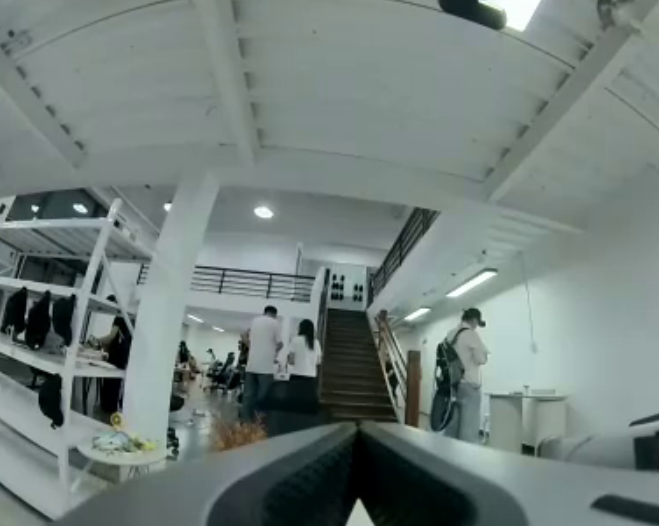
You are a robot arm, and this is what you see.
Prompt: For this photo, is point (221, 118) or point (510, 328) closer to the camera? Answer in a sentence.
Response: I'd say point (221, 118).

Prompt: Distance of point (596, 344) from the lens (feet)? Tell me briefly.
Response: 5.5 ft or so.

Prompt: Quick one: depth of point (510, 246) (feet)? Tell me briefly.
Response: Approximately 9.4 ft.

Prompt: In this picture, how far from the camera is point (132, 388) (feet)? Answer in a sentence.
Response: Its depth is about 4.4 ft.

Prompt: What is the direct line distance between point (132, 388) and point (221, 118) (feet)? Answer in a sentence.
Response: That's roughly 6.2 ft.

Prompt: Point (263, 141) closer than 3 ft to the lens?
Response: nope

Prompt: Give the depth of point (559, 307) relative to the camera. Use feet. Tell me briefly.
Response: Estimated at 7.3 ft.

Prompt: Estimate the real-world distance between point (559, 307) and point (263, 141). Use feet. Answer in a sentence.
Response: I get 10.8 ft.

